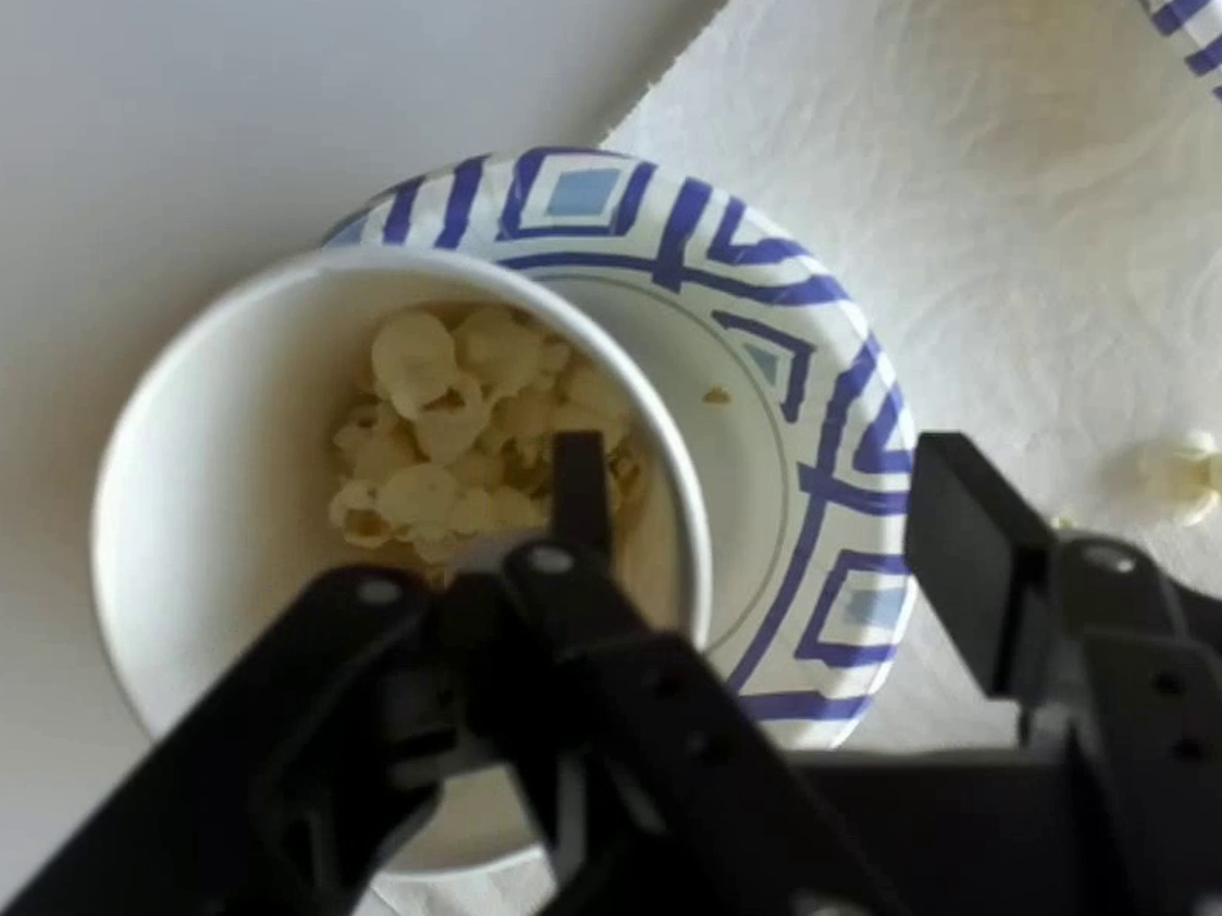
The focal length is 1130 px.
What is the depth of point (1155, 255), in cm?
24.5
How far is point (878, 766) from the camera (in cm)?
9.6
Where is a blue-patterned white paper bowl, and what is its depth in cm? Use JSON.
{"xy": [717, 300], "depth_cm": 23.3}
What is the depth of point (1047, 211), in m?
0.247
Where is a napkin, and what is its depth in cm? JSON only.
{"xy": [1133, 280], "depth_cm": 24.6}
